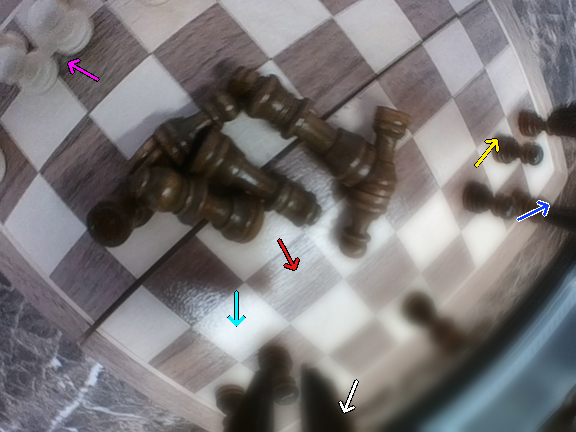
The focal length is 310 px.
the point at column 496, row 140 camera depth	12.9 centimeters
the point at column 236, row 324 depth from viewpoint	12.5 centimeters
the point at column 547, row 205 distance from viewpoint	11.9 centimeters
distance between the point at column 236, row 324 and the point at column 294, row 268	3.5 centimeters
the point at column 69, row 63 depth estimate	8.4 centimeters
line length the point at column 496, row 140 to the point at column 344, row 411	15.4 centimeters
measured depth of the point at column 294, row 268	12.4 centimeters
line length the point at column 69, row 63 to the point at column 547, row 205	22.4 centimeters
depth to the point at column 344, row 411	12.5 centimeters
